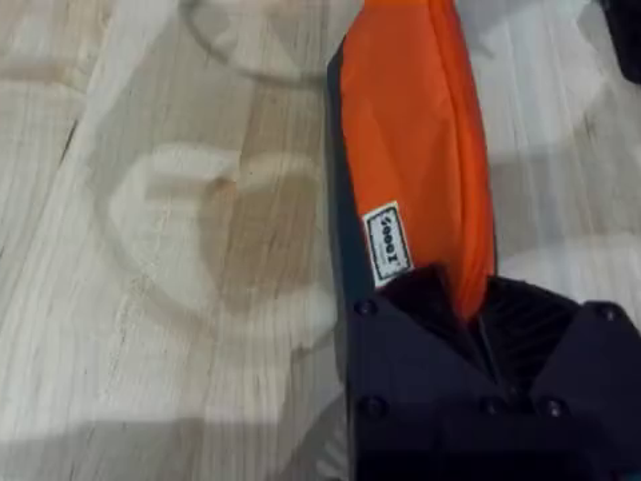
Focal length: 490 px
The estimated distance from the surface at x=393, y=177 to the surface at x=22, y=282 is 17.9 cm.
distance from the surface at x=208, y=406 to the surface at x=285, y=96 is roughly 19.0 cm
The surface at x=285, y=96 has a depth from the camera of 31.0 cm.
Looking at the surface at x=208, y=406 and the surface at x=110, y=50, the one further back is the surface at x=110, y=50.
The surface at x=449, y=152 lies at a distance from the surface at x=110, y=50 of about 22.1 cm.
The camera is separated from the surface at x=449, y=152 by 19.8 cm.
